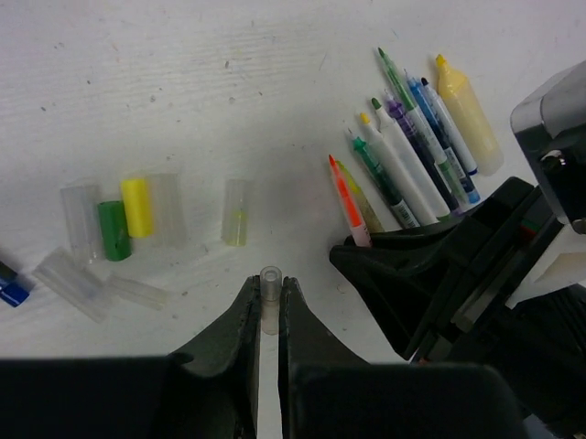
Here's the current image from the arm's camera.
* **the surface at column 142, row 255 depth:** 199mm.
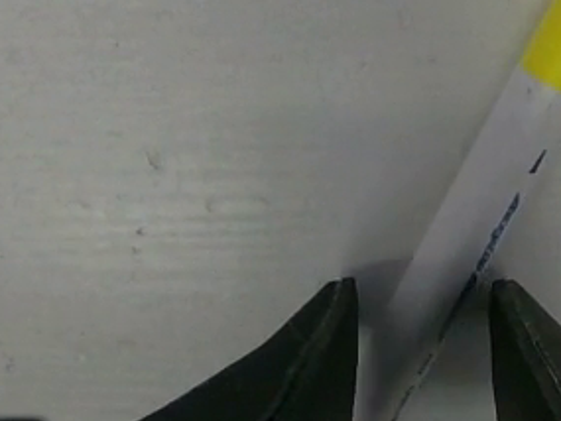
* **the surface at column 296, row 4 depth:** 136mm.
